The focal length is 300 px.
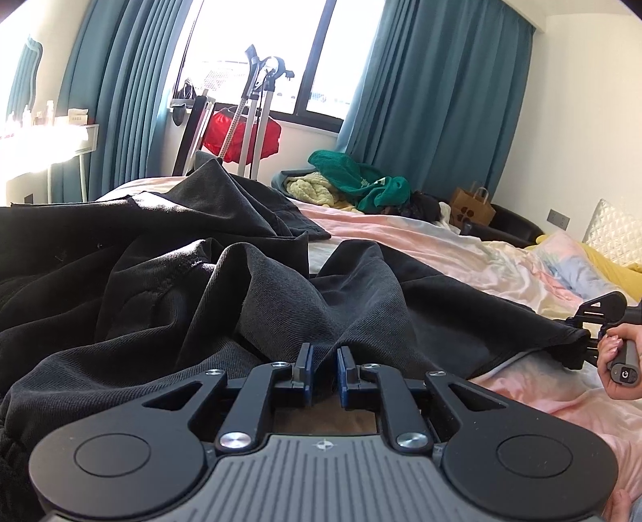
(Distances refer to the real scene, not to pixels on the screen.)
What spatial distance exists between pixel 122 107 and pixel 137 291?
1833mm

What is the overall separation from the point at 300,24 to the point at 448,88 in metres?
1.08

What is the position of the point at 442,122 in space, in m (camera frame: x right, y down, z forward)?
(0.807, -0.939, 1.766)

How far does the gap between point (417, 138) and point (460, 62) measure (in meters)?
0.72

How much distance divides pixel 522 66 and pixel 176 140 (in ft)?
8.66

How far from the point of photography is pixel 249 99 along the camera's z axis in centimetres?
116.8

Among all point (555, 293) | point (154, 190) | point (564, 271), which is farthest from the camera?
point (564, 271)

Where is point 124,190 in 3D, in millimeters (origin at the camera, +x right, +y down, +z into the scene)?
(-428, -161, 547)

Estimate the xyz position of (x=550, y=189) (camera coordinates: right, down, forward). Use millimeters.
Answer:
(1547, -513, 1579)

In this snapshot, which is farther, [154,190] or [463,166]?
[463,166]

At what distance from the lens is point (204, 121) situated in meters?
1.07

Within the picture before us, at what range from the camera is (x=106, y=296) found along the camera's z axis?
18.9cm

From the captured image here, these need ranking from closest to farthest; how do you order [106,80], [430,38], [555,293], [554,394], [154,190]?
[554,394]
[154,190]
[555,293]
[106,80]
[430,38]

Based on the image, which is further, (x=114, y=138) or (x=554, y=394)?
(x=114, y=138)

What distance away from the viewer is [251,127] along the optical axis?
48.45 inches

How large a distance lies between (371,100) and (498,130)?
110.1 cm

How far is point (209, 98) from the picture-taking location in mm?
936

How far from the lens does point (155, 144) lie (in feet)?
4.88

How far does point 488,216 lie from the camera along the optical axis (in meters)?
1.78

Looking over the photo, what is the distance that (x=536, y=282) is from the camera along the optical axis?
2.578ft

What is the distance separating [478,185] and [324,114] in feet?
3.71

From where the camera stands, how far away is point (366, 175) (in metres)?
1.78

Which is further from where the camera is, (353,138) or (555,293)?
(353,138)
